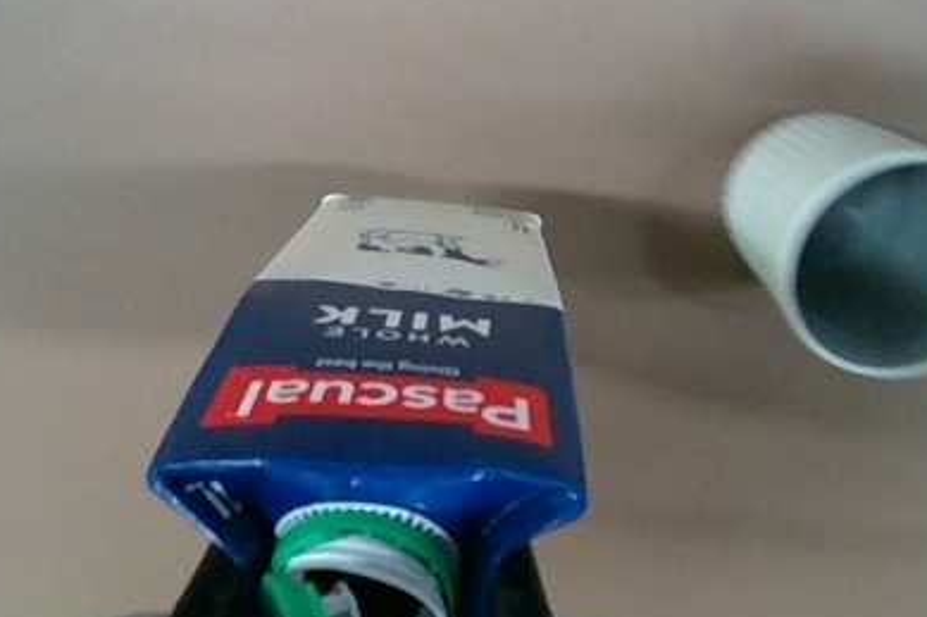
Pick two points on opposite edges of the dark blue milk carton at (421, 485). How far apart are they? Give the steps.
True span ≈ 6.3 cm
Edge pixels: (174, 504), (583, 473)
Span in pixels = √((583 - 174)² + (504 - 473)²) = 410 px
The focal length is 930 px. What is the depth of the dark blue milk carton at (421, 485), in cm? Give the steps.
Depth = focal length · true span / span in pixels = 930 · 6.3 / 410 = 14.3 cm
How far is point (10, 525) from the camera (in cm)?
48.6
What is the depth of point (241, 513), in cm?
14.3
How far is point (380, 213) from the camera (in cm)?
27.1
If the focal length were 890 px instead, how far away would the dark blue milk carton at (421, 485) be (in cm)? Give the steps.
Depth = focal length · true span / span in pixels = 890 · 6.3 / 410 = 13.7 cm
